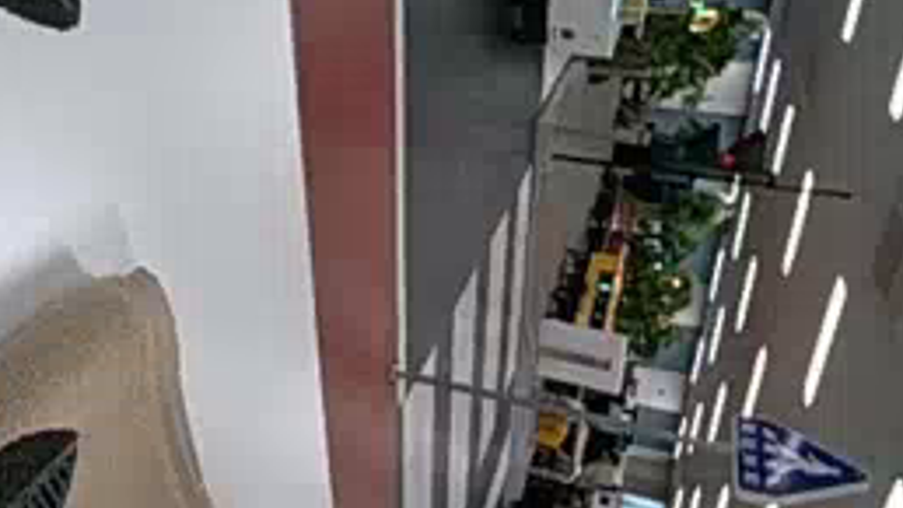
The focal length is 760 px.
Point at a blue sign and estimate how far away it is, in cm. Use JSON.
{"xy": [789, 457], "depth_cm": 299.8}
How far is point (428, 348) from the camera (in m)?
4.370
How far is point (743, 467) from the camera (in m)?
2.968
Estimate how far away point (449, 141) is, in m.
4.163
